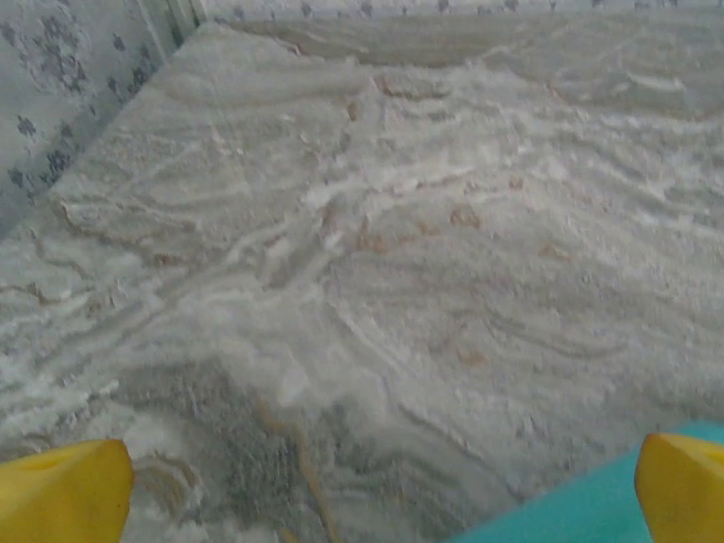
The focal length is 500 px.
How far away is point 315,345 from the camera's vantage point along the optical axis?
195 millimetres

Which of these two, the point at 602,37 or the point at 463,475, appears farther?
the point at 602,37

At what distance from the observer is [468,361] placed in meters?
0.181

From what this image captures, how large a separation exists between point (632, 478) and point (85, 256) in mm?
245

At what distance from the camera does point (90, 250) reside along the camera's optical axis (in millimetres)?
250

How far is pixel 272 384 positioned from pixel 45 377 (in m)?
0.095

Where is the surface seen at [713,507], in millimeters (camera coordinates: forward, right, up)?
(72, 52, -35)

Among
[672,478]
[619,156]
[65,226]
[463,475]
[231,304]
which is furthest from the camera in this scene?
[65,226]

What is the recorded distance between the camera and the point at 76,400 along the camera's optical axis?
193mm

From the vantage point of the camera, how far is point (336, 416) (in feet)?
0.571

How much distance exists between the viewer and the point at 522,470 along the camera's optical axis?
15.3 centimetres

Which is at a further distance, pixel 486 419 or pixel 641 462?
pixel 486 419

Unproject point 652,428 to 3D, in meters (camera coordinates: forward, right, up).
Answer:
(0.156, 0.093, -0.050)

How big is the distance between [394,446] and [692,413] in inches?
3.82

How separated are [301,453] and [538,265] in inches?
4.69

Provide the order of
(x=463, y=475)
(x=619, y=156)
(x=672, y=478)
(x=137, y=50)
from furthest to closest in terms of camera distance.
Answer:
(x=137, y=50) > (x=619, y=156) > (x=463, y=475) > (x=672, y=478)

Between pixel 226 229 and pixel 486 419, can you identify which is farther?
pixel 226 229

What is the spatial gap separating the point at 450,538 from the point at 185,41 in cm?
44.6

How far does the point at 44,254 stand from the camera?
253mm

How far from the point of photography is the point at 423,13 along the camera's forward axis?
1.334ft

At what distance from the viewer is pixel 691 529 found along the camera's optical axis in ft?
0.252

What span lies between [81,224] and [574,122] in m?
0.267

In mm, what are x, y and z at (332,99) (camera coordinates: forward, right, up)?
(315, -18, 108)
